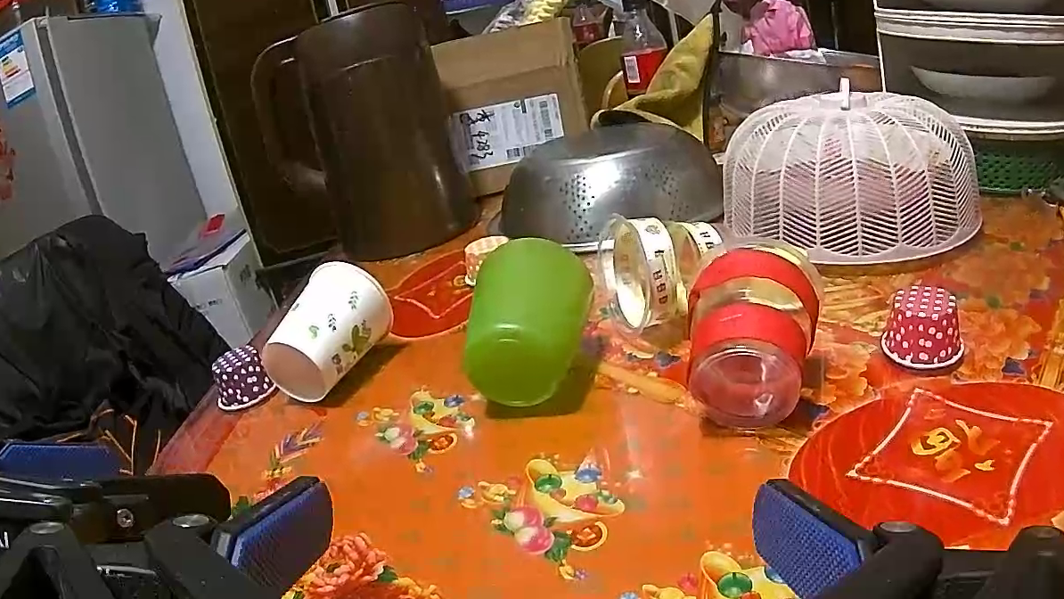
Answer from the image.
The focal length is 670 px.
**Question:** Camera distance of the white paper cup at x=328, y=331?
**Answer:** 15.9 inches.

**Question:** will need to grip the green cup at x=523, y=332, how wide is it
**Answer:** 2.5 inches.

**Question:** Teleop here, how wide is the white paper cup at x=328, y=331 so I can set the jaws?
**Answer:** 2.3 inches.

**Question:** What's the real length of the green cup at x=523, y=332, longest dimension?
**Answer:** 3.9 inches.

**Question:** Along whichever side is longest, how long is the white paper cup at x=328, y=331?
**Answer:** 3.9 inches.

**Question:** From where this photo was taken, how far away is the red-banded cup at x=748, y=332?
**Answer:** 11.1 inches.

